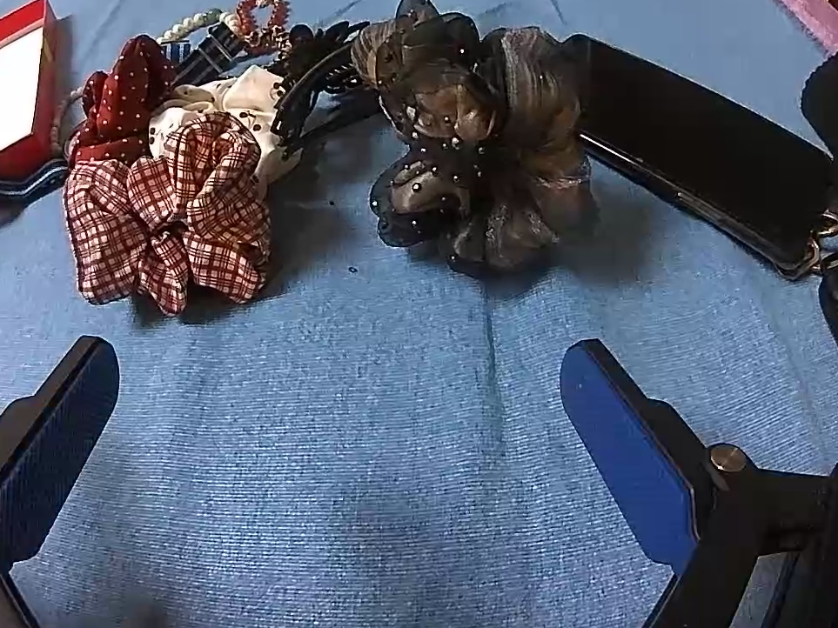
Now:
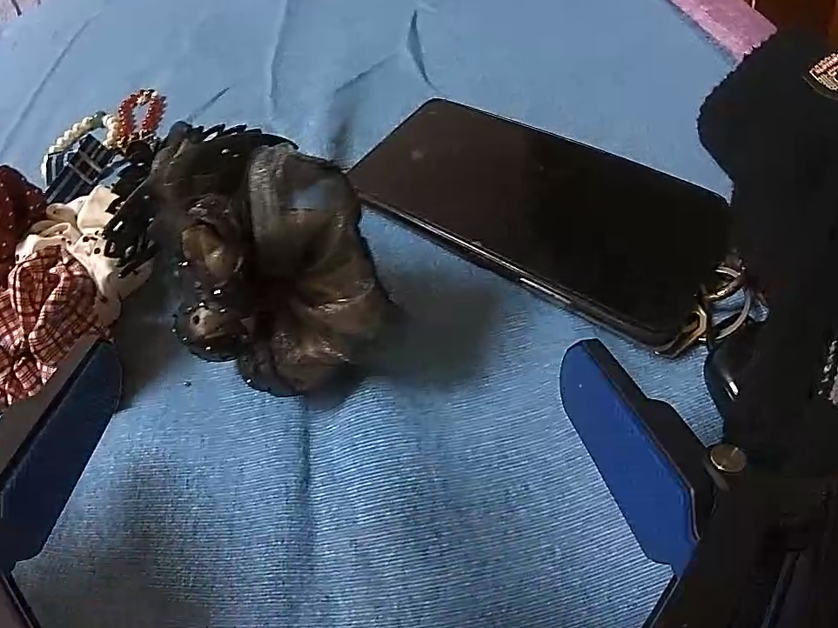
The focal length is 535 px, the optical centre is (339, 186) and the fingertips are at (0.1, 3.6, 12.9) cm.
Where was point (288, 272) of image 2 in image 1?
[516, 150]
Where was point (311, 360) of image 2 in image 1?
[514, 242]
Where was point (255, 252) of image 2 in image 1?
[506, 119]
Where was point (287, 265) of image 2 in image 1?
[521, 141]
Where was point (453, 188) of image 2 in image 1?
[610, 112]
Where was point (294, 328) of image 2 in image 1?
[513, 205]
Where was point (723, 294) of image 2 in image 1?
[830, 232]
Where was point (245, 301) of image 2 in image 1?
[478, 170]
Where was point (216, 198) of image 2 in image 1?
[455, 66]
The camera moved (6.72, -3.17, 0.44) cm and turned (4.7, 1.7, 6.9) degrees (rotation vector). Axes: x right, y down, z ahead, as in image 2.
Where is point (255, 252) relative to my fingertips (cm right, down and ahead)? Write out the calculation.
Same point in image 1: (506, 119)
Lens distortion: small
Corrected for the turn = (506, 119) rotated by (-4.7, -1.7, -6.9) degrees = (481, 145)
Disparity in x = 481 − 255 = 226 px
Pixels from centre = 481 − 339 = 142 px
Depth = (focal length × move right − pixels from centre × move ahead) / disparity = (535 × 6.72 − 142 × 0.44) / 226 = (3595.2 − 62.48) / 226 = 3532.72 / 226 = 15.6 cm
Right of the camera = (x − centre x) × depth / focal length = (255 − 339) × 15.6 / 535 = -2.4 cm
Down from the camera = (y − centre y) × depth / focal length = (252 − 186) × 15.6 / 535 = 1.9 cm
Offset = (right, down, depth) − fingertips = (-2.4, 1.9, 15.6) − (0.1, 3.6, 12.9) = (-2.5, -1.7, 2.7) cm
Between the fingers? no
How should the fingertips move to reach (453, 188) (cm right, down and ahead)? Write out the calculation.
Same point in image 1: (610, 112)
Lens distortion: too large to triangulate
Depth ≈ 23.0 cm
Right of the camera = (x − centre x) × depth / focal length = (453 − 339) × 23.0 / 535 = 4.9 cm
Down from the camera = (y − centre y) × depth / focal length = (188 − 186) × 23.0 / 535 = 0.1 cm
Offset = (right, down, depth) − fingertips = (4.9, 0.1, 23.0) − (0.1, 3.6, 12.9) = (4.8, -3.5, 10.1) cm
Between the fingers? no
